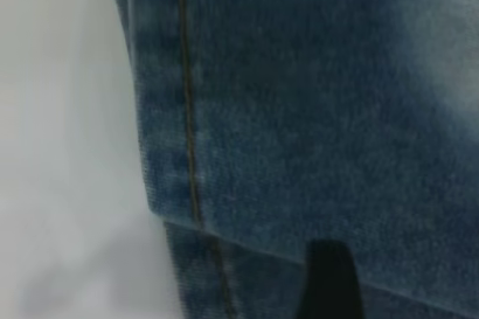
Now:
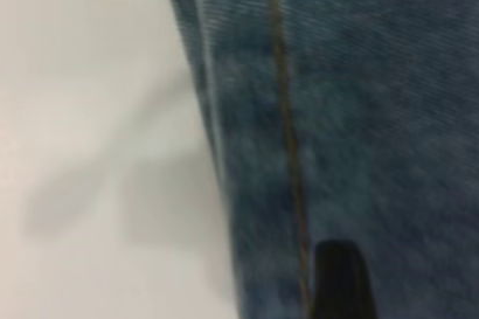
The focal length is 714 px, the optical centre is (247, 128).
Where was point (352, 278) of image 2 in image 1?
on the gripper
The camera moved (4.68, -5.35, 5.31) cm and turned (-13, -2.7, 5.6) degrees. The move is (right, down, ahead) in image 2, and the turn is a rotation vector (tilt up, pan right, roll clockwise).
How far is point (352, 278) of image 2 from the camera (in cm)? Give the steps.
Match in image 1: it moves with the camera, so can't triangulate
Estimated depth ≈ 11.0 cm
